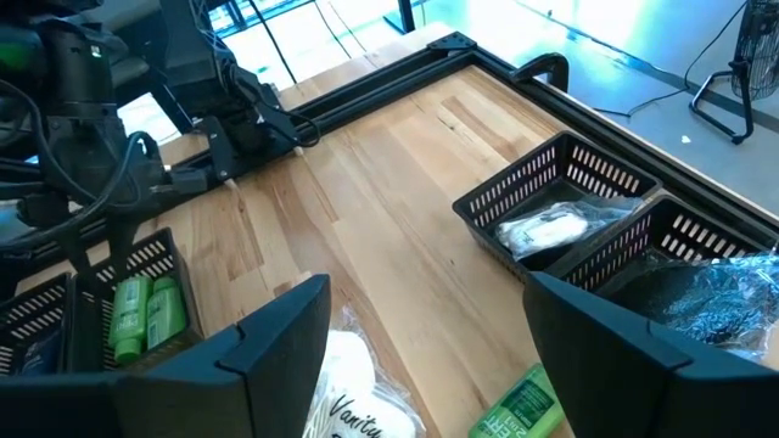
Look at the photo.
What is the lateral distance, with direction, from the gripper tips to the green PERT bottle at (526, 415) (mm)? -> right: 81 mm
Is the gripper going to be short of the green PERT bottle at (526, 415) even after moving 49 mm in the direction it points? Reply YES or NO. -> YES
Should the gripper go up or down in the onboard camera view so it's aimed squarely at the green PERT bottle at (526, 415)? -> down
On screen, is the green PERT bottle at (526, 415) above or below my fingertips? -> below
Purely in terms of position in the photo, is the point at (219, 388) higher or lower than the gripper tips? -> lower
